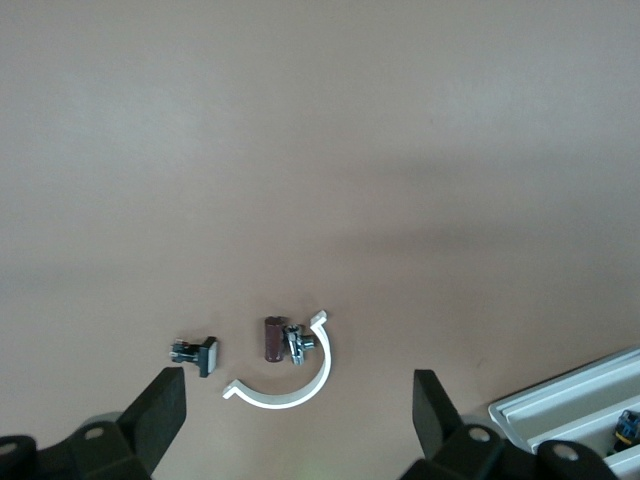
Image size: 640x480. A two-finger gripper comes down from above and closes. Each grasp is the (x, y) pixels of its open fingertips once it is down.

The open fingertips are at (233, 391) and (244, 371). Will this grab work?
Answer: No

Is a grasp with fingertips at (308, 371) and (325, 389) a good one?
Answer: Yes

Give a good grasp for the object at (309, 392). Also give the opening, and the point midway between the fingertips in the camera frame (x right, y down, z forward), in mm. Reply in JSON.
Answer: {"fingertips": [[304, 371], [320, 396]], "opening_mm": 52, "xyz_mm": [-16, 218, 602]}

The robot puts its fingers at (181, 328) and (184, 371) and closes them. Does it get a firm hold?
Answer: Yes

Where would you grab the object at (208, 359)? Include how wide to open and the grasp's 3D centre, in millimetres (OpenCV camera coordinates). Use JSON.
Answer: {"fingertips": [[166, 345], [221, 343]], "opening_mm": 81, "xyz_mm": [-190, 148, 569]}

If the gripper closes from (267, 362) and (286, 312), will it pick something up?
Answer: Yes

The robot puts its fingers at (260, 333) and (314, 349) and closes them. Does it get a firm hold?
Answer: Yes

